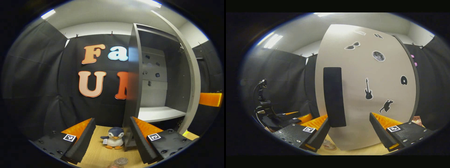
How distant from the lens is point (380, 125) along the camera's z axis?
76 mm

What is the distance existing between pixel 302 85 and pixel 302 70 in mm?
217

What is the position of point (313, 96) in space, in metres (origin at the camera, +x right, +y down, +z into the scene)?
(-0.252, 0.142, 0.714)

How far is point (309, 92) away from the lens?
72.4 cm

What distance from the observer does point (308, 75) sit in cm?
75.1

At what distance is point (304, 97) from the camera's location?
72.4 centimetres

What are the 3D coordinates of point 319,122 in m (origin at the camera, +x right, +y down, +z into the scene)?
(-0.033, 0.069, 0.102)

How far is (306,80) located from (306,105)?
0.298 meters

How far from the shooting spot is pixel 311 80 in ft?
2.420

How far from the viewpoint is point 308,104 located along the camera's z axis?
2.350 feet

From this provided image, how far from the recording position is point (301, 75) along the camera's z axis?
0.771 m

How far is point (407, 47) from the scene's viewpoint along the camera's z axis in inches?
21.72

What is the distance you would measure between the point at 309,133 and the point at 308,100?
2.371 ft

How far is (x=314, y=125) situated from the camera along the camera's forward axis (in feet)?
0.296

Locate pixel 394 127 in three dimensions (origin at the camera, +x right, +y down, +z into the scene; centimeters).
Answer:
(6.4, 6.0, 5.4)
